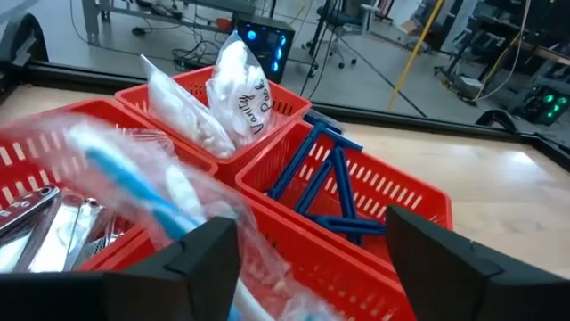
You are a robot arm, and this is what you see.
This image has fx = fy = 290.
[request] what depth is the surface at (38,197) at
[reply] Around 18.6 centimeters.
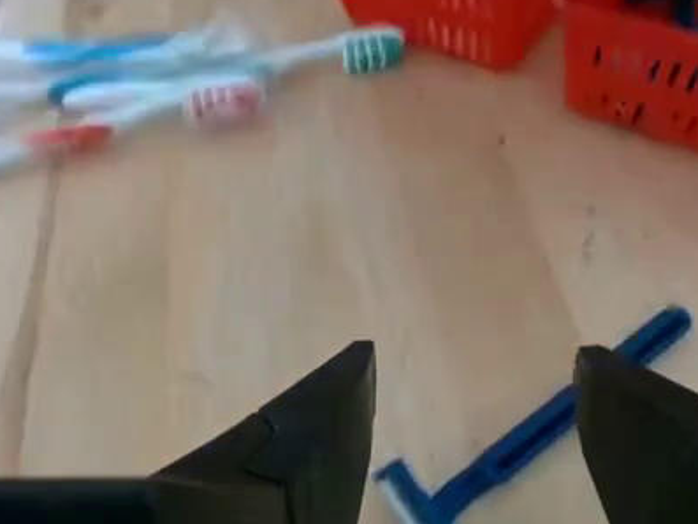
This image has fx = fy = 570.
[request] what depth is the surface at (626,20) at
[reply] Around 18.2 centimeters.
